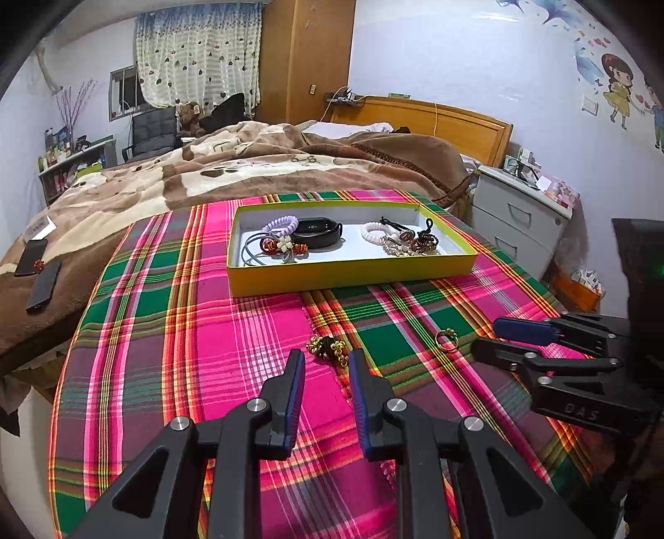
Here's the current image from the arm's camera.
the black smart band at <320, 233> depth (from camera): 327 mm
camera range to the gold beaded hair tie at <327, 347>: 181 mm
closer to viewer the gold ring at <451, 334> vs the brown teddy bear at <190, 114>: the gold ring
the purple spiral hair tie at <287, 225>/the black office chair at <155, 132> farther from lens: the black office chair
